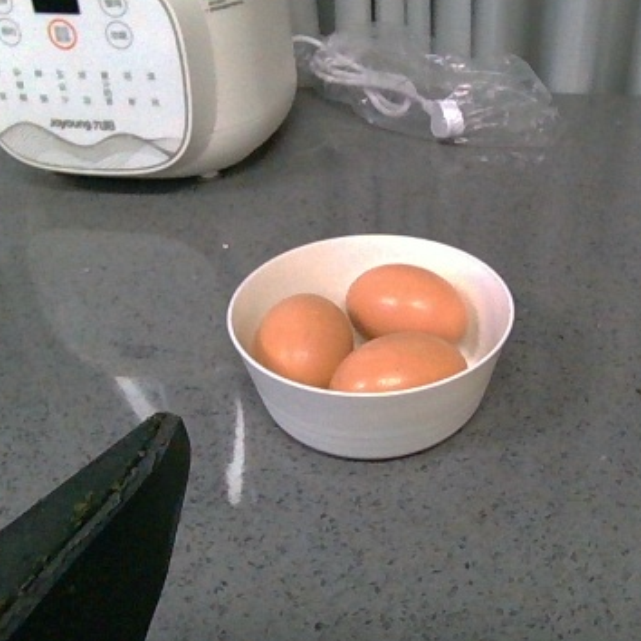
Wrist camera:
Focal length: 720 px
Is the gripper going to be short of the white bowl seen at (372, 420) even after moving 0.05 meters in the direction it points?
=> yes
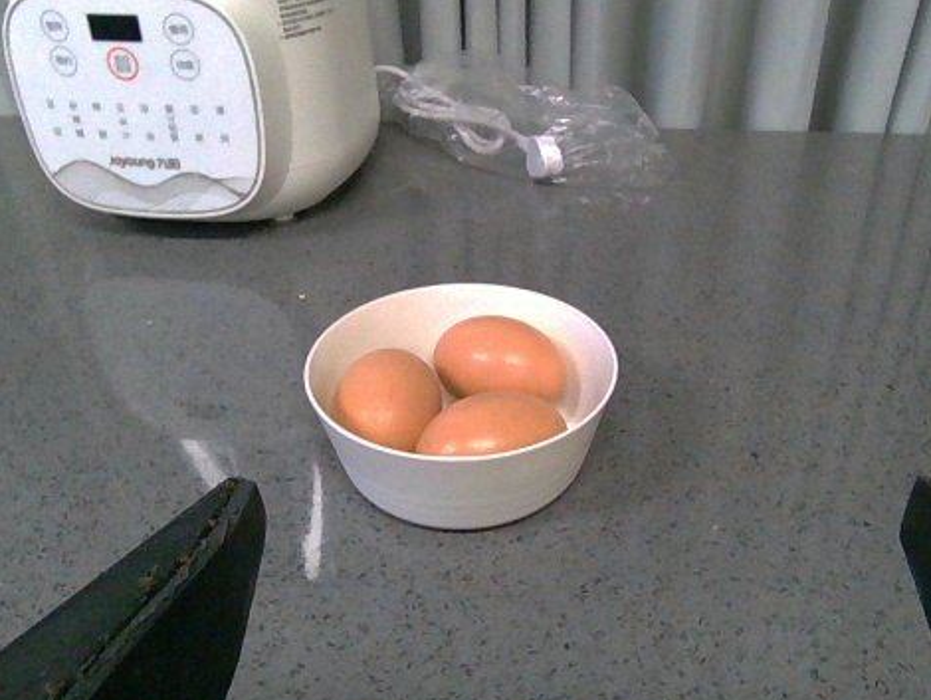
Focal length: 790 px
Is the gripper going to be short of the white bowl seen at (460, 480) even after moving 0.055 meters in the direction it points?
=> yes
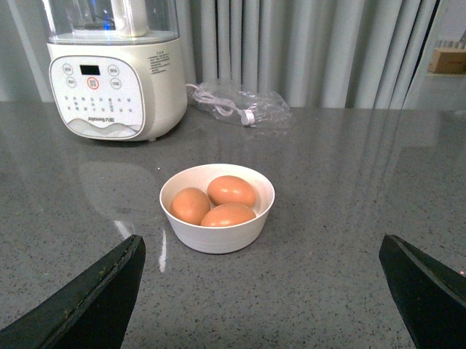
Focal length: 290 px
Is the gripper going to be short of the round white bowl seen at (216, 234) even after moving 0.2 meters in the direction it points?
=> no
